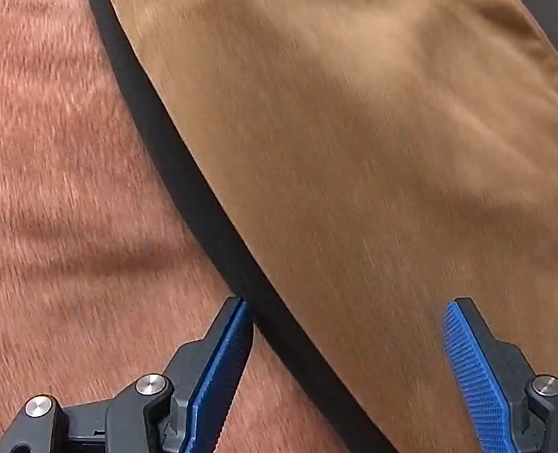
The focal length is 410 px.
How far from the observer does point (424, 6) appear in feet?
0.588

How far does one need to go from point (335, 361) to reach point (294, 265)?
0.030 meters

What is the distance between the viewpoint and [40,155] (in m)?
0.132

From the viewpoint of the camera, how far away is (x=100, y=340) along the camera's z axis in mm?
126

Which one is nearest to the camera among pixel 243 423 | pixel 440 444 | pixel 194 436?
pixel 194 436

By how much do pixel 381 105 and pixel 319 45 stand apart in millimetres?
30

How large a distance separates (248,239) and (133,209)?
0.056 m

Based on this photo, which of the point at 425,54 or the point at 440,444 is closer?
the point at 440,444

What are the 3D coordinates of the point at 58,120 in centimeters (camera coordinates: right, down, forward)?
(-8.8, -3.9, 13.7)

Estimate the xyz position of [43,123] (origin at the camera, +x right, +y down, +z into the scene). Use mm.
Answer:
(-93, -37, 134)

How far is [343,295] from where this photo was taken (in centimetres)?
11.4

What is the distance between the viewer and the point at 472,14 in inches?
7.95

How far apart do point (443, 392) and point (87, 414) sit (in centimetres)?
10.4

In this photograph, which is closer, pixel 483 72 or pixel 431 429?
pixel 431 429

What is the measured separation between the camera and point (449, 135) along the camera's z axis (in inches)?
5.57

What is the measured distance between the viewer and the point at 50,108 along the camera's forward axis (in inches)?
5.39

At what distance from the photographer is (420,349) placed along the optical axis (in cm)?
11.7

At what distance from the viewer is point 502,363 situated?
79 mm

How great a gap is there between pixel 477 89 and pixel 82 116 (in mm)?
176

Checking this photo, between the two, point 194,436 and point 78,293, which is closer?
point 194,436

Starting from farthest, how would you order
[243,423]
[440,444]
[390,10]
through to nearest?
[390,10], [243,423], [440,444]

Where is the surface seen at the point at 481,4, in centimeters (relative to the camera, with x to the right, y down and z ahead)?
(12.7, -14.4, 20.9)

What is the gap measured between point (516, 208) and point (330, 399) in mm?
103
